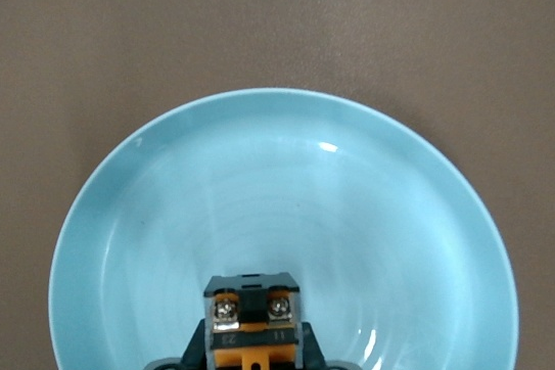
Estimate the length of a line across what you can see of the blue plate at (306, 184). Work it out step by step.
Real size: about 17.4 cm
Edge pixels: (64, 223), (510, 268)
Apparent size = sqrt((510 - 64)^2 + (268 - 223)^2) = 448 px
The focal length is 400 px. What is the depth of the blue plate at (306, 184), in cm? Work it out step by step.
Distance = focal length * real size / apparent size = 400 * 17.4 / 448 = 15.5 cm
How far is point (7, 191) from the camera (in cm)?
18.1
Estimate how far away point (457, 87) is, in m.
0.158
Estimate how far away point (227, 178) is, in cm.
16.4
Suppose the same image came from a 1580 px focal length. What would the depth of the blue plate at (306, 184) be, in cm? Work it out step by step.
Distance = focal length * real size / apparent size = 1580 * 17.4 / 448 = 61.4 cm
